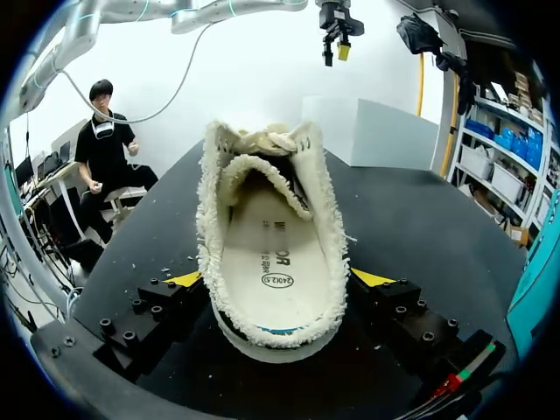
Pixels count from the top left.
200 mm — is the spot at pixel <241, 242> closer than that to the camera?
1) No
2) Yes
2)
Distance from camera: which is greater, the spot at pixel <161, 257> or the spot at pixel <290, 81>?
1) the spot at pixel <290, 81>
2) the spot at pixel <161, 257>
1)
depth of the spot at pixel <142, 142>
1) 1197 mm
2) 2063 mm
1)
